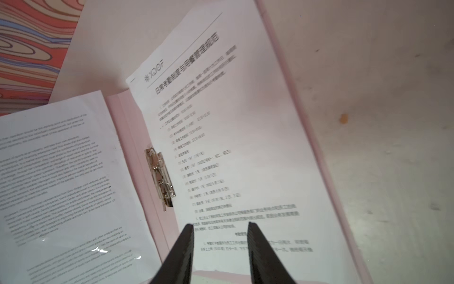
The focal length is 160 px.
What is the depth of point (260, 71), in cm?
15.7
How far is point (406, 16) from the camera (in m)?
0.103
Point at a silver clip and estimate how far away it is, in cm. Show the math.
Pixel: (164, 187)
Endpoints: (151, 148), (171, 206)
Apparent span = sqrt((171 - 151)^2 + (206 - 148)^2) = 61 px
Real span ≈ 9.7 cm
Distance = focal length * real span / apparent span = 160 * 9.7 / 61 = 25.4 cm
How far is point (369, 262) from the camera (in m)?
0.130
